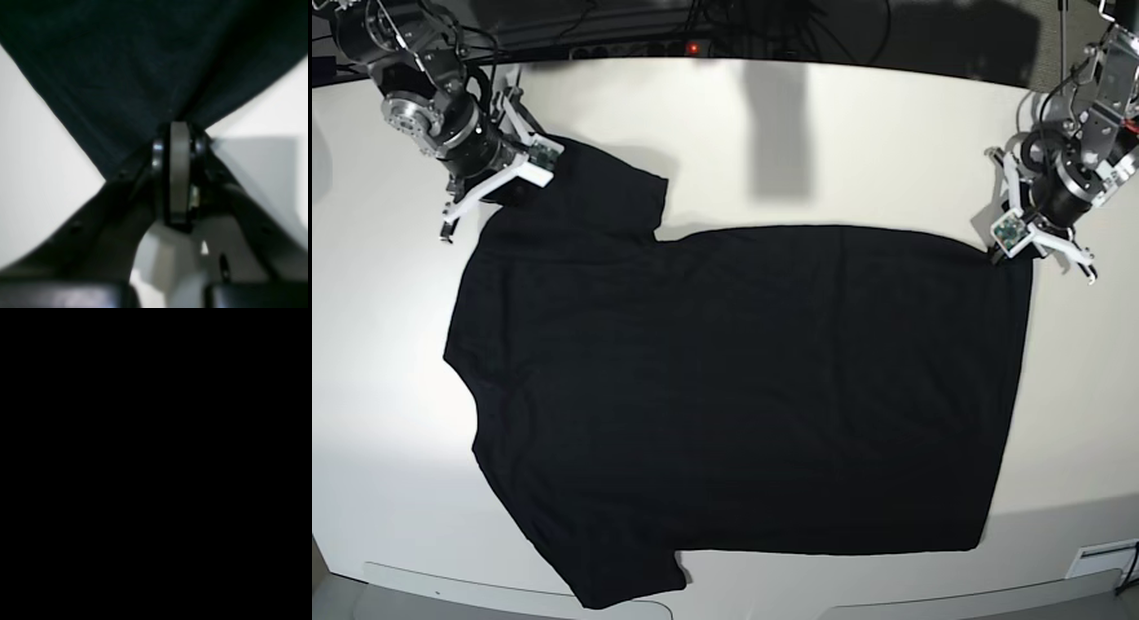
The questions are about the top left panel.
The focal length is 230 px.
(1) Depth estimate for point (257, 81), please.
A: 6cm
B: 9cm
C: 13cm
D: 21cm
Solution: C
(2) Where along the depth axis is point (17, 289), counting from the camera? Give it in centimetres. No need to be exact.
Solution: 4cm
(3) So how far away from us is point (262, 56) in this picture?
A: 8cm
B: 13cm
Solution: B
